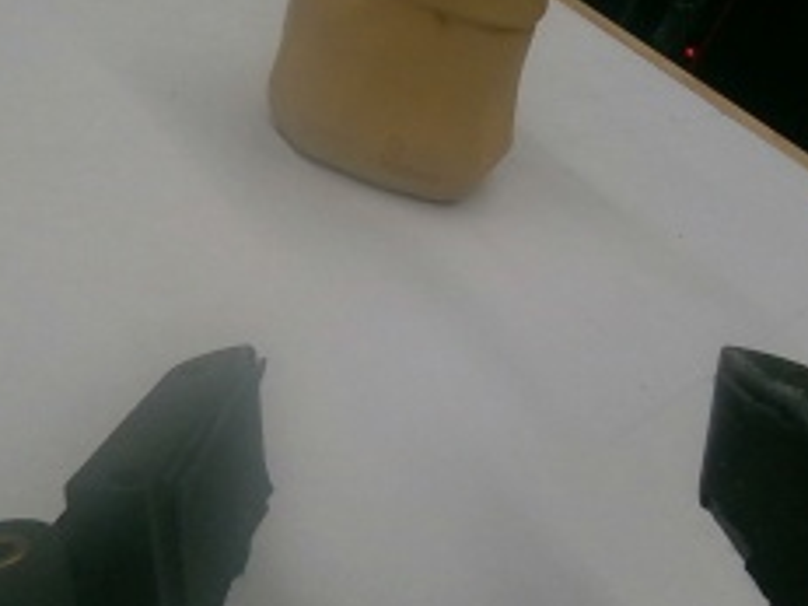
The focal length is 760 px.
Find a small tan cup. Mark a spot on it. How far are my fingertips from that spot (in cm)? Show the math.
Where the fingertips would meet: pixel (485, 422), depth ≈ 11.2 cm
Small tan cup: pixel (407, 29), depth ≈ 21.1 cm
Forward = object depth − fingertip depth = 21.1 − 11.2 = 9.9 cm
Right of the fingertips ≈ -1.4 cm
Down from the fingertips ≈ -10.3 cm
Distance = √(forward² + right² + down²) = √(9.9² + (-1.4)² + (-10.3)²) = 14.4 cm
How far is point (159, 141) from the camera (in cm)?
22.4
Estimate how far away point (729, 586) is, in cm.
17.5
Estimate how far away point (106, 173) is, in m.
0.205
